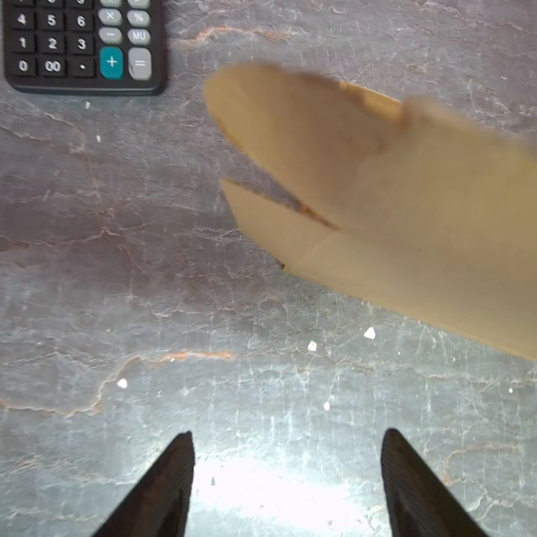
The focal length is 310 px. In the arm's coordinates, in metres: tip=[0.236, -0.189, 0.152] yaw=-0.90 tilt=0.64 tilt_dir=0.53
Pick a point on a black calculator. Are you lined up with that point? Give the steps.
Black calculator: at (78, 46)
Where the gripper would land if lowered straight down: (264, 377)
Offset right in the image ≈ -0.148 m
Offset up in the image ≈ 0.239 m
Image right, in the arm's axes = (cos(yaw), sin(yaw)) = (cos(-0.90), sin(-0.90)) = (0.622, -0.783)
Image up, in the arm's axes = (-sin(yaw), cos(yaw)) = (0.783, 0.622)
Move = offset right × image right + offset up × image up = -0.148 × (0.622, -0.783) + 0.239 × (0.783, 0.622) = (0.095, 0.265) m
Goal = tip + move = (0.236, -0.189) + (0.095, 0.265) = (0.331, 0.076) m
Distance to move = √(0.095² + 0.265²) = 0.282 m
Lined up (within 0.02 m)? 0.282 ≥ 0.02, so no
